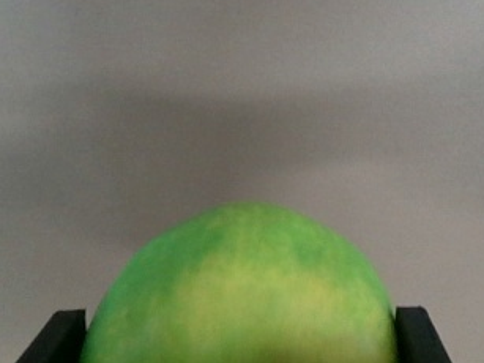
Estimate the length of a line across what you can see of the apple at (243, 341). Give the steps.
Actual span ≈ 6.8 cm
Opposite edges: (85, 341), (394, 341)
Span in pixels = 394 − 85 = 309 px
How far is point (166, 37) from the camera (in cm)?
25.9
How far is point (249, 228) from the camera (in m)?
0.144
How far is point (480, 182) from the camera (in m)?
0.282
